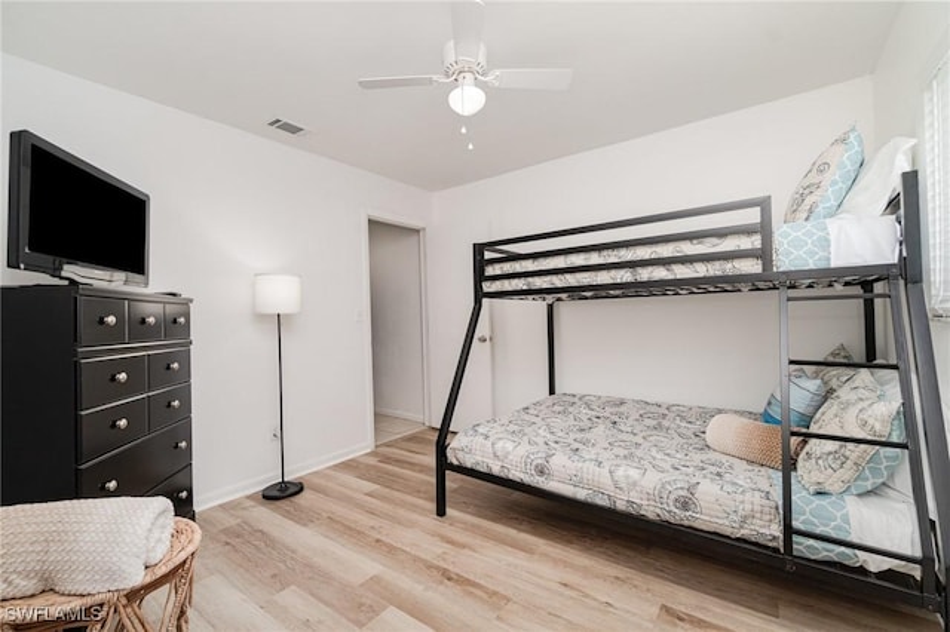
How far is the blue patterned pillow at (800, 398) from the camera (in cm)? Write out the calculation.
Opposite edges: (803, 370), (771, 424)
Actual span ~ 27.7 cm
Span in the image = sqrt((803 - 771)**2 + (424 - 370)**2) = 63 px
Focal length ~ 400 px
Depth = focal length * actual span / span in the image = 400 * 27.7 / 63 = 175.9 cm
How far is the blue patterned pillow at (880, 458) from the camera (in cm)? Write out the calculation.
Opposite edges: (902, 406), (846, 494)
Actual span ~ 37.4 cm
Span in the image = sqrt((902 - 846)**2 + (494 - 406)**2) = 104 px
Depth = focal length * actual span / span in the image = 400 * 37.4 / 104 = 143.8 cm
